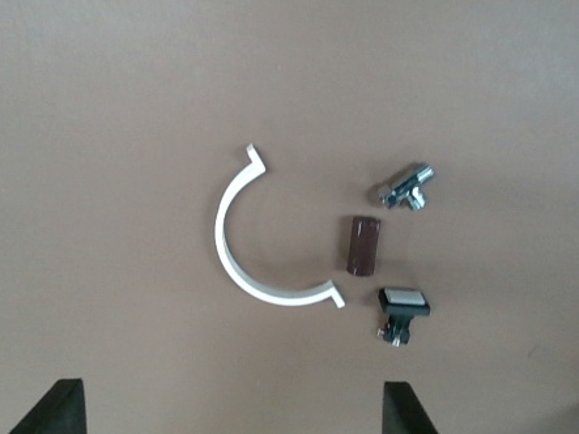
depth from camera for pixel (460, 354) ~605 millimetres.
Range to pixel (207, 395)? ~596 millimetres.
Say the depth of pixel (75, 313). ~558 millimetres.
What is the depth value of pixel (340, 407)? ~612 millimetres.
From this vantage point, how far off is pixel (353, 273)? ~548 millimetres.
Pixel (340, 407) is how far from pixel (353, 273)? ~180 millimetres.
